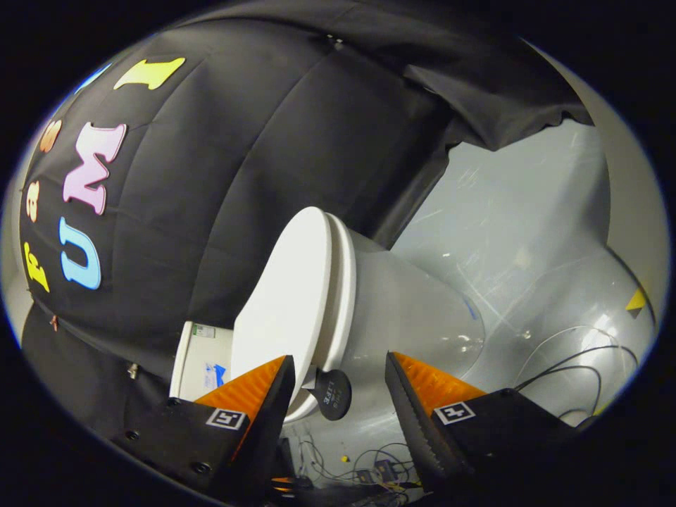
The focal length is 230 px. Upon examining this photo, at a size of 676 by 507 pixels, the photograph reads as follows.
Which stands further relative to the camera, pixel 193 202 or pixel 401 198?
pixel 401 198

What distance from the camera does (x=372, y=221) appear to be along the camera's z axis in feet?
2.500

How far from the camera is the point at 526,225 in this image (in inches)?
14.42

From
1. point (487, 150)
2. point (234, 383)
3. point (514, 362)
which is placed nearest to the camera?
point (234, 383)

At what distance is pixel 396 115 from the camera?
1.971ft

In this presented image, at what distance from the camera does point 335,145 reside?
1.994 feet

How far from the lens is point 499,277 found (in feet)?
1.229

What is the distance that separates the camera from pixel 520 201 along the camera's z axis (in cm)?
39.6

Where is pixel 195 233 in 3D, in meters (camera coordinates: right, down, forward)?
(-0.438, -0.075, 0.614)

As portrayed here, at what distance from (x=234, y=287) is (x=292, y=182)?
0.446m

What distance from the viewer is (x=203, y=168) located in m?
0.533

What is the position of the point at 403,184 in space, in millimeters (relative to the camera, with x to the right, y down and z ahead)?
(218, -267, 727)

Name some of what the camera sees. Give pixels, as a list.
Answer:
- seat [341,296]

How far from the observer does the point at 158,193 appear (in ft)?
1.694

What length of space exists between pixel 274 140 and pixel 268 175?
0.391 feet

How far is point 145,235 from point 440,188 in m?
0.962

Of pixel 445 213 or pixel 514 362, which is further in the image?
pixel 445 213

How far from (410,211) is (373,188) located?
14.9cm
